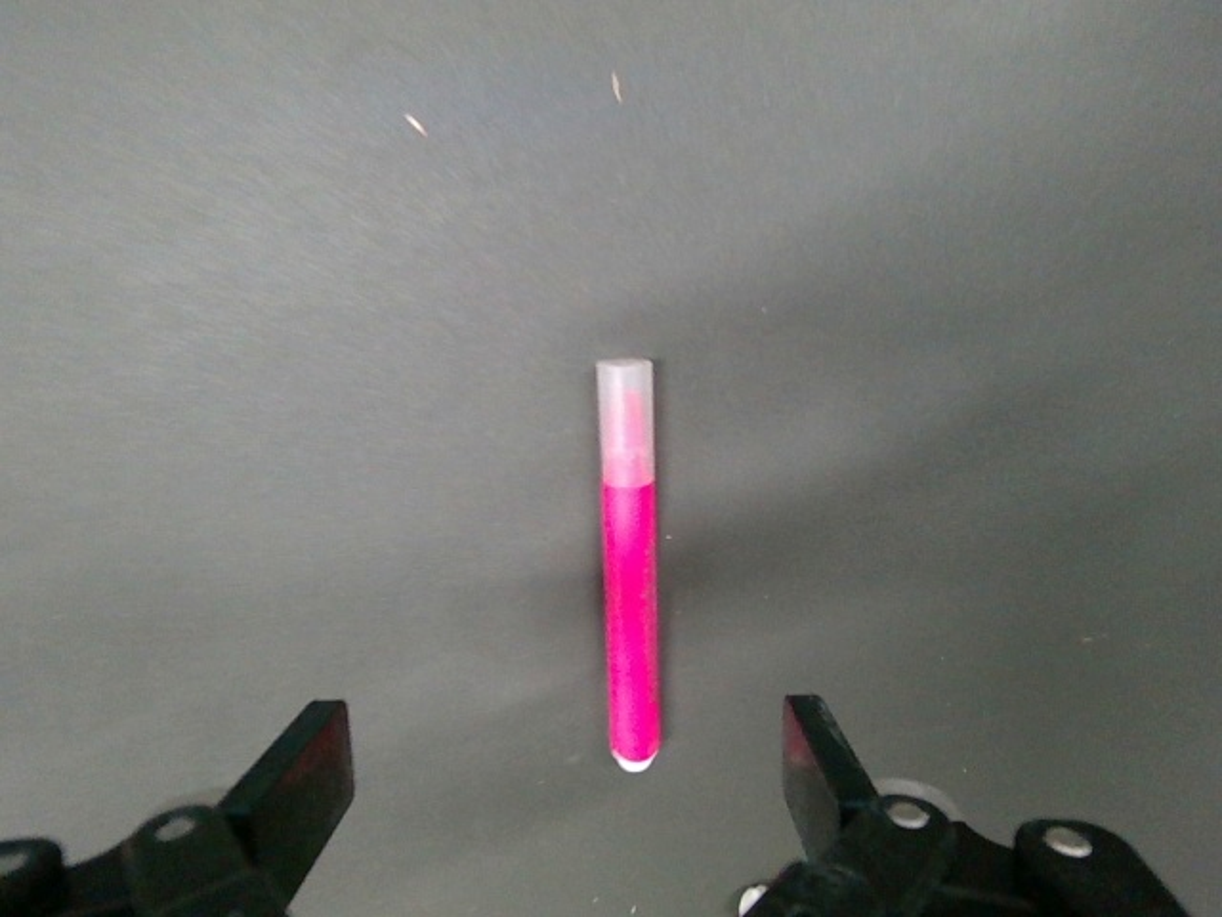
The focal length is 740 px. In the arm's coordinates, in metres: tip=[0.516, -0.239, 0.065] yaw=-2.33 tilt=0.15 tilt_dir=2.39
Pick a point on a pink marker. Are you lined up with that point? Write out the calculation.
Pink marker: at (631, 612)
Where the gripper would land: (584, 604)
Gap right in the picture ≈ 0.014 m
Gap up in the picture ≈ 0.002 m
Picture right, in the arm's axes = (cos(yaw), sin(yaw)) = (cos(-2.33), sin(-2.33)) = (-0.688, -0.725)
Picture up, in the arm's axes = (-sin(yaw), cos(yaw)) = (0.725, -0.688)
Move = gap right * picture right + gap up * picture up = 0.014 * (-0.688, -0.725) + 0.002 * (0.725, -0.688) = (-0.008, -0.012) m
Target = tip + move = (0.516, -0.239) + (-0.008, -0.012) = (0.508, -0.251) m
Distance to move = sqrt((-0.008)^2 + (-0.012)^2) = 0.014 m
Lined up (within 0.02 m)? 0.014 < 0.02, so yes
